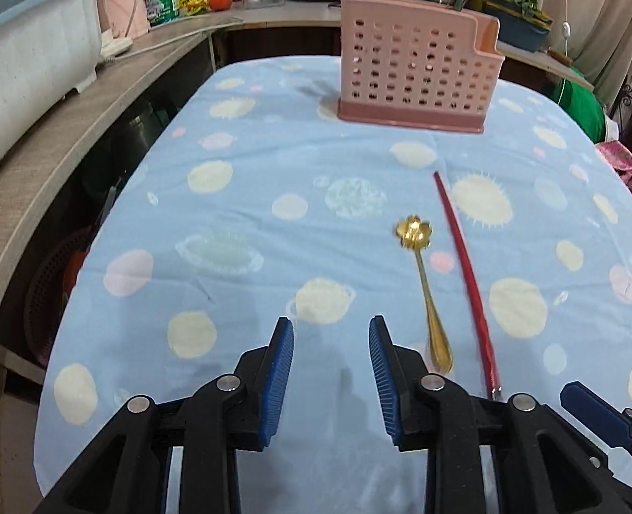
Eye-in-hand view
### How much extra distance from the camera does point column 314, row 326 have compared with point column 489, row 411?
roughly 12.2 centimeters

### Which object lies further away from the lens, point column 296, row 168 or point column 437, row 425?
point column 296, row 168

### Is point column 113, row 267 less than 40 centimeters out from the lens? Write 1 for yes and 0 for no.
1

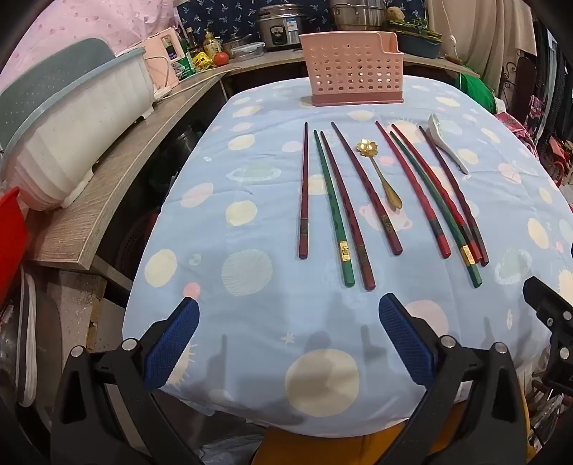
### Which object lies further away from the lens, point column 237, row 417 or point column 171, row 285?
point column 171, row 285

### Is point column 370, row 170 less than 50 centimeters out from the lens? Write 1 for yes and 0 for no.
1

